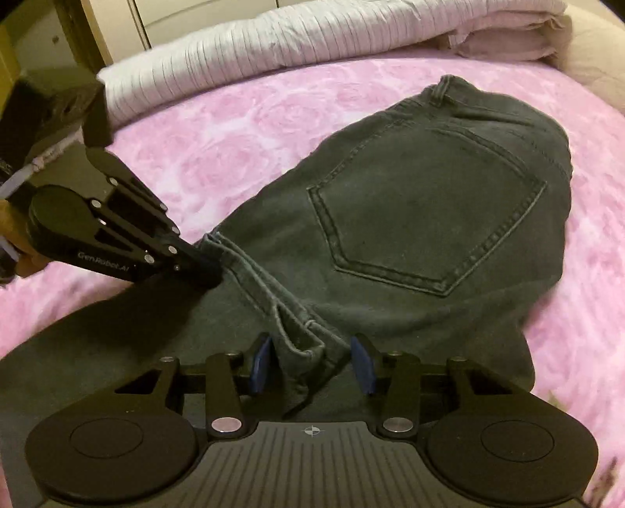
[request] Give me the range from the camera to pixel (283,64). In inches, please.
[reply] 15.8 in
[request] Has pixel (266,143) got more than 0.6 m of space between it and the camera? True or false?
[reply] false
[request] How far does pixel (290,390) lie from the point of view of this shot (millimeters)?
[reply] 124 mm
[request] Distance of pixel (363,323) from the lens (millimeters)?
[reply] 135 mm
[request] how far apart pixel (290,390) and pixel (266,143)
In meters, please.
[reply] 0.241 m
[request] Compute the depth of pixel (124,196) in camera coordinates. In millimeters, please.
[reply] 150 mm
